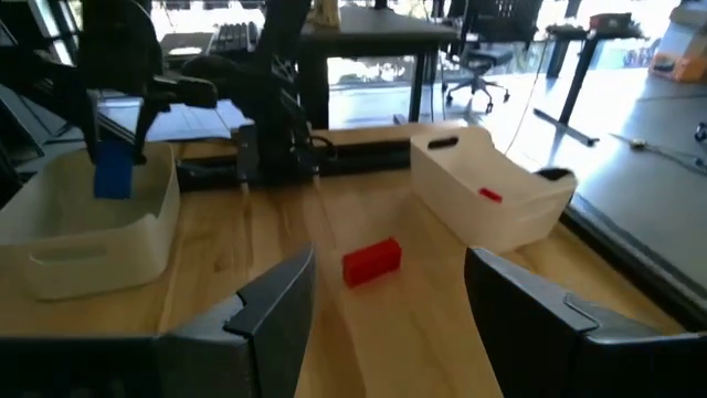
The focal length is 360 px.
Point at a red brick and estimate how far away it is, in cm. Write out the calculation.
Pixel: (371, 262)
Edges: (343, 273), (402, 251)
Apparent size = √((402 - 343)² + (273 - 251)²) = 63 px
Real size ≈ 7.1 cm
Depth = focal length · real size / apparent size = 360 · 7.1 / 63 = 40.6 cm
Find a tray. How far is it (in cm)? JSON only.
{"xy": [90, 239], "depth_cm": 32.1}
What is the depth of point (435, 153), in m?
0.551
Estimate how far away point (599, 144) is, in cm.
283.2
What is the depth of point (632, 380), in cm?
4.9
